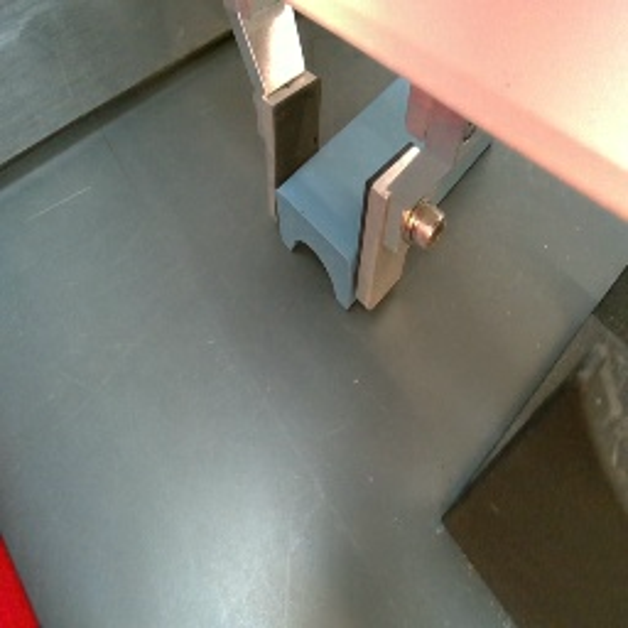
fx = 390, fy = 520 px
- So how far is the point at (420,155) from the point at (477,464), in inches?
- It comes to 3 in.
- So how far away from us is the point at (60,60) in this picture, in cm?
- Roughly 18 cm.
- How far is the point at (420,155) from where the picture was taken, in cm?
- It's 9 cm away.
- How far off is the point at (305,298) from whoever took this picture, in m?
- Estimated at 0.15 m.
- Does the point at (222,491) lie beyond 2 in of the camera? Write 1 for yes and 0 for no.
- 1
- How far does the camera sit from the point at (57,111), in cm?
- Close to 19 cm.
